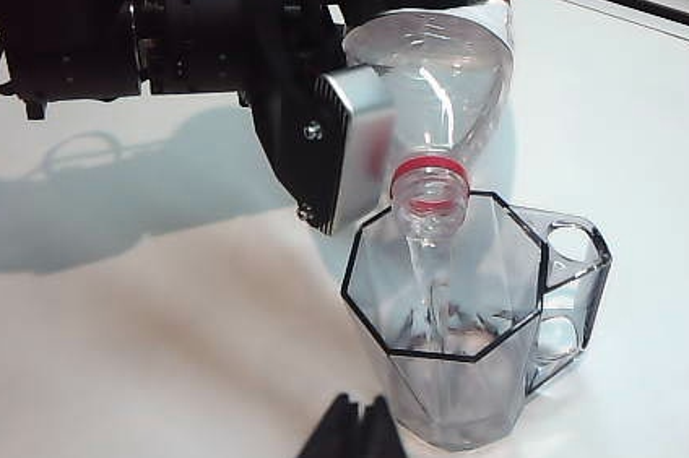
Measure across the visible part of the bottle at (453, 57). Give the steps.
Actual size ≈ 6.3 cm
Endpoints: (348, 57), (511, 57)
Size in pixels = 511 − 348 = 163 px
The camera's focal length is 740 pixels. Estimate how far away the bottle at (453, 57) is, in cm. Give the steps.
Distance from the camera = focal length × actual size / size in pixels = 740 × 6.3 / 163 = 28.6 cm
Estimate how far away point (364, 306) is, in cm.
29.6
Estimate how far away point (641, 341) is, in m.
0.374
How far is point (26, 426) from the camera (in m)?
0.367
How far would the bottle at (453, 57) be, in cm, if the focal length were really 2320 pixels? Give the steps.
Distance from the camera = focal length × actual size / size in pixels = 2320 × 6.3 / 163 = 89.7 cm
